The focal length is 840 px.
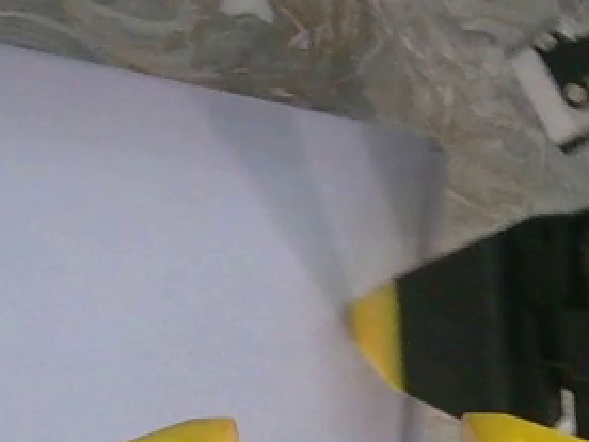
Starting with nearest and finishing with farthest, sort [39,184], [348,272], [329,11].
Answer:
1. [39,184]
2. [348,272]
3. [329,11]

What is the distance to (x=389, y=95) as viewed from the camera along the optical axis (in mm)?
341

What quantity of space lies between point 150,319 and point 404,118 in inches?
5.63

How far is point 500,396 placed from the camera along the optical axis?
0.809 feet

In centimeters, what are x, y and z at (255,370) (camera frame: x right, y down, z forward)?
(-1.3, 4.8, 27.9)

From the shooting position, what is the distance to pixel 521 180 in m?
0.386

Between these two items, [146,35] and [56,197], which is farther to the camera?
[146,35]

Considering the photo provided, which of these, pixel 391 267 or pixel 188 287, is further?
pixel 391 267

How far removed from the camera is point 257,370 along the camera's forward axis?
0.279 meters

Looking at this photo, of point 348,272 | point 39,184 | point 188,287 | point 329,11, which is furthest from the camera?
point 329,11

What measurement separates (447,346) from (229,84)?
0.394 ft

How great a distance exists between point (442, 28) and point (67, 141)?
17.9 cm

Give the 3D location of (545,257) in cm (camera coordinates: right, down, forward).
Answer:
(7.2, 1.0, 24.0)

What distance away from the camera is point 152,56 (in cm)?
28.4

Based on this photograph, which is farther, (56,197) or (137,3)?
(137,3)

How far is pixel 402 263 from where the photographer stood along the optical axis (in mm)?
311

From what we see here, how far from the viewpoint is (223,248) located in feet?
0.889

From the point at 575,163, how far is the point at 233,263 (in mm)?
210

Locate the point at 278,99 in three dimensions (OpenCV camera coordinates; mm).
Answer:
(-6, -46, 312)

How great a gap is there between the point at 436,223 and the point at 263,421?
99 mm

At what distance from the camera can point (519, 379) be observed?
0.246 m

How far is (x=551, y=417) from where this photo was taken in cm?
25.0

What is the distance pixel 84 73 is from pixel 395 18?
0.143 m
